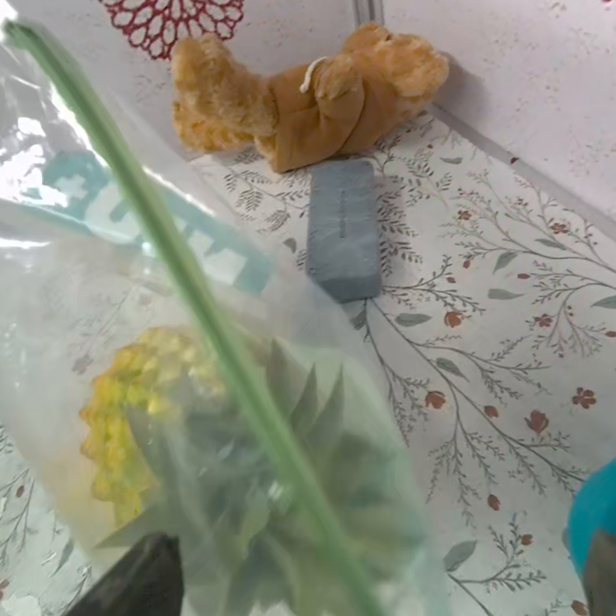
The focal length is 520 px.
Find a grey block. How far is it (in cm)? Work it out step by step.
Location: (342, 230)
Edge pixels: (307, 231), (380, 229)
Span in the image = √((380 - 307)² + (231 - 229)²) = 73 px
Physical span ≈ 6.9 cm
Depth = focal length · physical span / span in the image = 520 · 6.9 / 73 = 49.2 cm
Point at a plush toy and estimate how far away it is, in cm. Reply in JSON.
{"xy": [306, 96], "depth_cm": 54.5}
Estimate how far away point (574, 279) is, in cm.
46.5
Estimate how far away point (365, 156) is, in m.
0.625
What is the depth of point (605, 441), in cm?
36.4
